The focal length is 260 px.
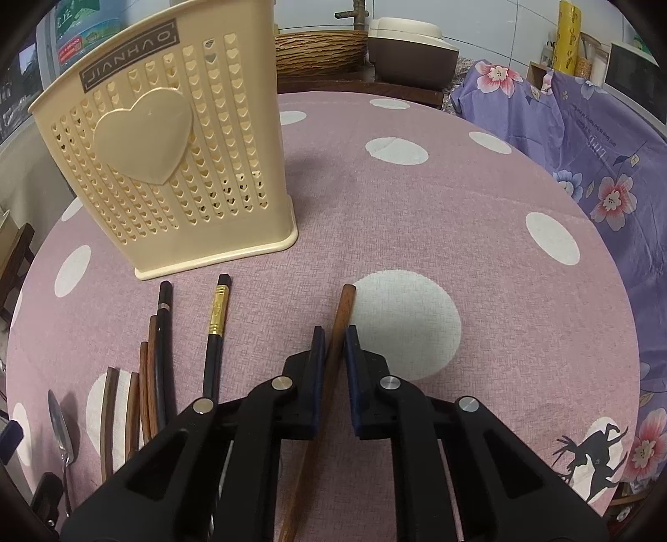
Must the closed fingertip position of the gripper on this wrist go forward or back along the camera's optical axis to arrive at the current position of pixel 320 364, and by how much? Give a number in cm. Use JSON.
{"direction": "back", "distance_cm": 3.6}

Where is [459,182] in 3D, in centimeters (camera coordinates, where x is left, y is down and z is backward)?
(-12.4, -8.5, -22.1)

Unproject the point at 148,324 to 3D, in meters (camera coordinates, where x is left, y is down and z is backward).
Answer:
(0.123, 0.037, -0.134)

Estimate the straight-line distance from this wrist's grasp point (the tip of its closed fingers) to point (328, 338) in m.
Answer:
0.005

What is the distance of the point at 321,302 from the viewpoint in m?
0.145

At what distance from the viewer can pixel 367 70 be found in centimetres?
61.5

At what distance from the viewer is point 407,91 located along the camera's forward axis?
50.8 cm

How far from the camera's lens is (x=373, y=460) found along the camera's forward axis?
92mm

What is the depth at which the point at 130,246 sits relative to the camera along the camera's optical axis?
0.433ft

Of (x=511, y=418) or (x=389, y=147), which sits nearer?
(x=511, y=418)

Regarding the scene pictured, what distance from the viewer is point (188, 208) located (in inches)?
4.93

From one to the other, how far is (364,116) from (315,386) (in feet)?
1.199

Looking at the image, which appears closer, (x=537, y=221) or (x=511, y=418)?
(x=511, y=418)

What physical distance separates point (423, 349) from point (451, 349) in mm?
16

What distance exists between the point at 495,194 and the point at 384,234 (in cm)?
14.0

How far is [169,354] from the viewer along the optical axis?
12.3 cm

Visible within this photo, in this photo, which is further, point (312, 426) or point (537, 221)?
point (537, 221)

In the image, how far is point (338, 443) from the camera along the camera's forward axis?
0.322 ft

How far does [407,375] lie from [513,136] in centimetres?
66.7

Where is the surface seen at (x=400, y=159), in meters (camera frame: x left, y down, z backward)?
(-0.069, -0.114, -0.244)

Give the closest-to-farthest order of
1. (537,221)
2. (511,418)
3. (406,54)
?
(511,418), (537,221), (406,54)

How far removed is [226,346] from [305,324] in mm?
46

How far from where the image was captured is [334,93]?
41.9 centimetres

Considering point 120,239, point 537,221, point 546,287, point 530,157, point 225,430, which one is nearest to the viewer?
point 225,430

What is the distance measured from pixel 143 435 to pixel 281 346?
0.098m

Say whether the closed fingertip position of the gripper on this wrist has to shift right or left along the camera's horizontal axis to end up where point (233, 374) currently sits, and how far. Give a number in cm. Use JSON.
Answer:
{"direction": "left", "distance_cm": 5.4}

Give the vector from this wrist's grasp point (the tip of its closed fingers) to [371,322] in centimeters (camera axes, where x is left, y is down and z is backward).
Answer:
(-1.9, -0.7, -0.8)
